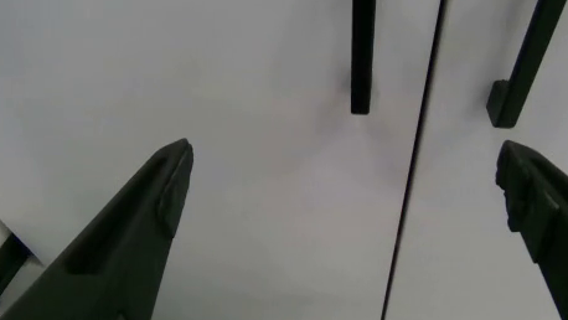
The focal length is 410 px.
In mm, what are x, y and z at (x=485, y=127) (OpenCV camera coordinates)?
(130, -21, 251)

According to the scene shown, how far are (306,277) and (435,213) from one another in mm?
159

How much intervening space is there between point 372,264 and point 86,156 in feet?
0.88

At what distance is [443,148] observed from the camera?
0.887 ft

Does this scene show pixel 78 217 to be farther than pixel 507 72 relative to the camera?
Yes

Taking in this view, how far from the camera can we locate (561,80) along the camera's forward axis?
0.22 m

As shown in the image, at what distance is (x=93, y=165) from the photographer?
1.144 ft

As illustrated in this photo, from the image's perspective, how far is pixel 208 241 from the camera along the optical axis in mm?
399

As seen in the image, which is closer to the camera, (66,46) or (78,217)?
(66,46)

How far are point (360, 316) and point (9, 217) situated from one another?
0.38m

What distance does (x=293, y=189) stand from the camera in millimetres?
326

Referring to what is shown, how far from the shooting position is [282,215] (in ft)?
1.15

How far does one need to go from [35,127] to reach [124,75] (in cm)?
10.5

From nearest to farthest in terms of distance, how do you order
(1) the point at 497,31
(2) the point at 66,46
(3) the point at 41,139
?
(1) the point at 497,31, (2) the point at 66,46, (3) the point at 41,139

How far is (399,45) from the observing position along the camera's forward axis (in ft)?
0.74

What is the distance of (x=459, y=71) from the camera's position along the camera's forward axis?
229 mm

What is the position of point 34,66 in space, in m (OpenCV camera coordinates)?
(-0.165, -0.062, 0.285)

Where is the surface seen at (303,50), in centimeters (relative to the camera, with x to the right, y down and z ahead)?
(1.2, -6.4, 23.9)

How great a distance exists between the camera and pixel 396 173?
0.29 metres

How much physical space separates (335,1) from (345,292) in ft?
1.01

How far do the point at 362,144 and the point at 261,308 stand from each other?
28.5 cm

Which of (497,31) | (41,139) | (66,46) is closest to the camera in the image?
(497,31)

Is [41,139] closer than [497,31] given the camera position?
No
